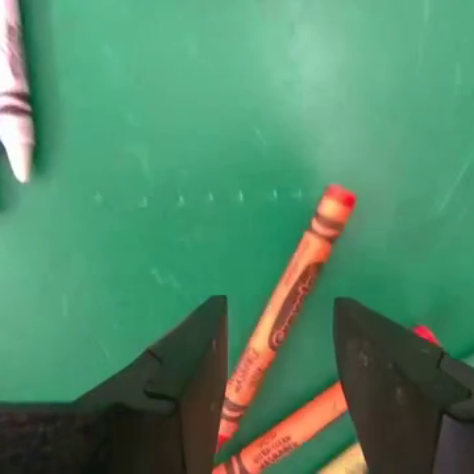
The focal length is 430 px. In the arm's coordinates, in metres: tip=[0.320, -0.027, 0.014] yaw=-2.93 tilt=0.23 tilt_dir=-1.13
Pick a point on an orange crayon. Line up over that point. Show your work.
Orange crayon: pixel (289, 306)
Spot straight below the gripper: (281, 302)
Gap right in the image: about 0.003 m
Gap up in the image: about -0.001 m
Image right, in the arm's axes = (cos(yaw), sin(yaw)) = (cos(-2.93), sin(-2.93)) = (-0.978, -0.210)
Image up, in the arm's axes = (-sin(yaw), cos(yaw)) = (0.210, -0.978)
Move = gap right * image right + gap up * image up = 0.003 * (-0.978, -0.210) + (-0.001) * (0.210, -0.978) = (-0.003, 0.000) m
Target = tip + move = (0.320, -0.027) + (-0.003, 0.000) = (0.317, -0.027) m
Length of the move = sqrt((-0.003)^2 + 0.000^2) = 0.003 m
Lined up before moving (within 0.02 m)? 0.003 < 0.02, so yes
